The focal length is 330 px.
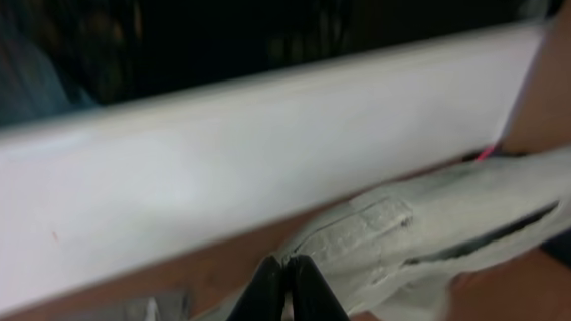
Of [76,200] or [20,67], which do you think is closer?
[20,67]

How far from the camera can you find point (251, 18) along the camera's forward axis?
2.055 feet

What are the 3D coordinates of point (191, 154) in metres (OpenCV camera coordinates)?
(-0.190, -0.012, 0.663)

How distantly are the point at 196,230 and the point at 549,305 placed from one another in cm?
77.2

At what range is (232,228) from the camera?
2.718 feet

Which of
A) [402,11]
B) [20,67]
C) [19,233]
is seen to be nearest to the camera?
[20,67]

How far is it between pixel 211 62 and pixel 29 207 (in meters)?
0.43

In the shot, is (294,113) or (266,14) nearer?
(266,14)

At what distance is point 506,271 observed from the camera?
722 millimetres

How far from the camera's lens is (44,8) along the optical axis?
0.50m

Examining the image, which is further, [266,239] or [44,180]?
[266,239]

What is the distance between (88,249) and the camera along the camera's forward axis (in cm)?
69.3

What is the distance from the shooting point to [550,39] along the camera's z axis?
2.798 feet

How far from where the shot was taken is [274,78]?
0.67 metres

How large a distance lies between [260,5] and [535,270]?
819 millimetres

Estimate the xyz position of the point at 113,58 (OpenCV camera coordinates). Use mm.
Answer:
(-303, -178, 569)

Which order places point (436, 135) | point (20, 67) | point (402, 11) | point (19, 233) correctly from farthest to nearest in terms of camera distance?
point (436, 135) > point (402, 11) > point (19, 233) > point (20, 67)

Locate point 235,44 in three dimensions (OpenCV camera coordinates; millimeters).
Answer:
(-98, -227, 637)

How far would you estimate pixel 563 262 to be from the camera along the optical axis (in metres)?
0.73

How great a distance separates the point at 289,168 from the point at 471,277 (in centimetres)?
47.4

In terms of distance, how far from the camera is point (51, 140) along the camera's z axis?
1.794ft

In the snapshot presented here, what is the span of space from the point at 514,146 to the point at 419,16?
0.57 m

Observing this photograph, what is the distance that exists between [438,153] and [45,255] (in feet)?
3.40
